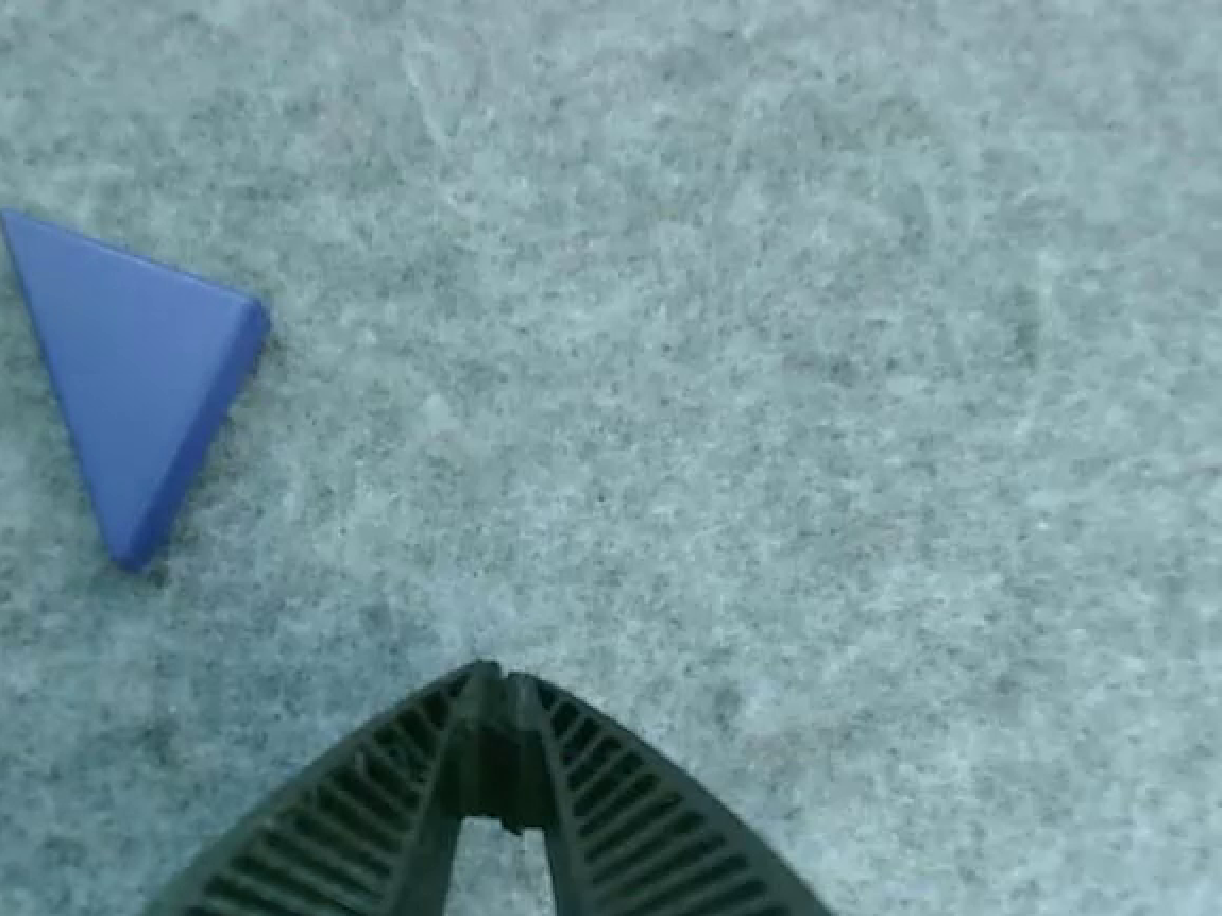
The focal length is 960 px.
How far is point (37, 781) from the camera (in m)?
0.14
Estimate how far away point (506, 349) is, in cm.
15.7
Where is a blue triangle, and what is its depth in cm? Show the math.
Location: (151, 345)
Opposite edges: (56, 394), (268, 324)
Apparent span = √((268 − 56)² + (394 − 324)²) = 223 px
Physical span ≈ 3.3 cm
Distance = focal length × physical span / apparent span = 960 × 3.3 / 223 = 14.2 cm
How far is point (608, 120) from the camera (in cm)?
16.6
